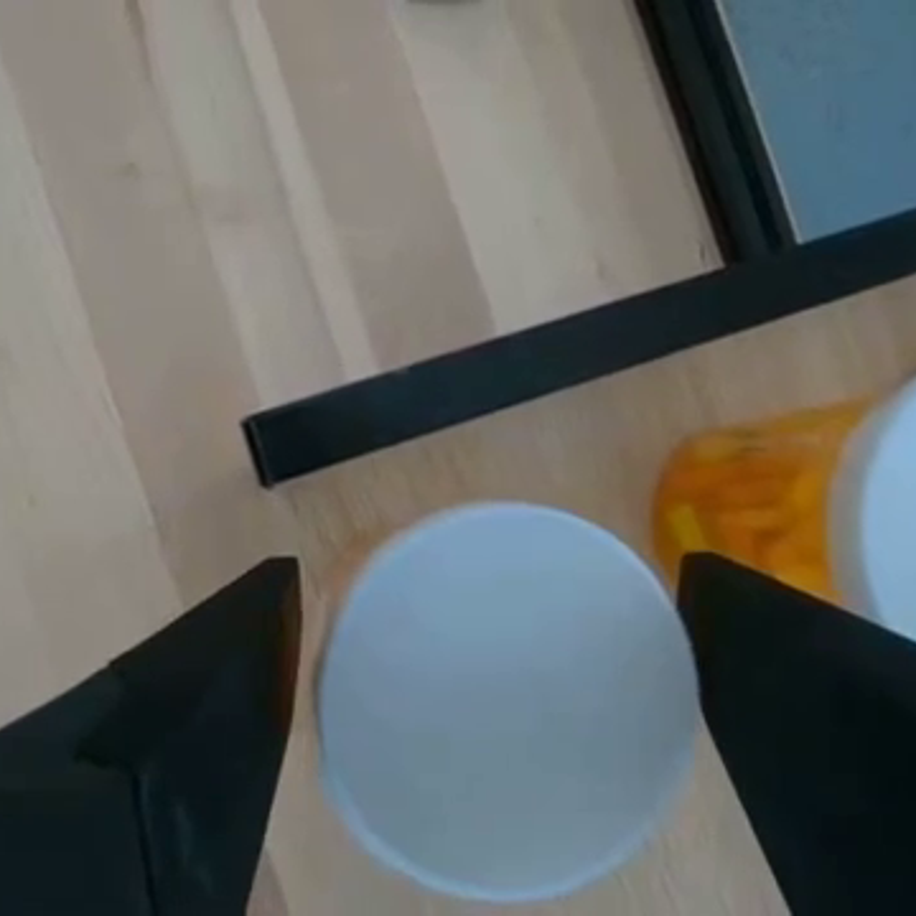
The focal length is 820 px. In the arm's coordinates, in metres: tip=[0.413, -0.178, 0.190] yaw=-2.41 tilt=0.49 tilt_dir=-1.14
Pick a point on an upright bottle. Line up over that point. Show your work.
Upright bottle: pixel (510, 693)
Going straight down, the gripper lands at: (492, 593)
Gap right in the picture ≈ -0.002 m
Gap up in the picture ≈ -0.010 m
Picture right, in the arm's axes = (cos(yaw), sin(yaw)) = (cos(-2.41), sin(-2.41)) = (-0.744, -0.668)
Picture up, in the arm's axes = (-sin(yaw), cos(yaw)) = (0.668, -0.744)
Move = gap right × picture right + gap up × picture up = -0.002 × (-0.744, -0.668) + (-0.010) × (0.668, -0.744) = (-0.005, 0.009) m
Goal = tip + move = (0.413, -0.178) + (-0.005, 0.009) = (0.408, -0.169) m
Length of the move = √((-0.005)² + 0.009²) = 0.010 m
Lined up before moving (within 0.02 m)? 0.010 < 0.02, so yes
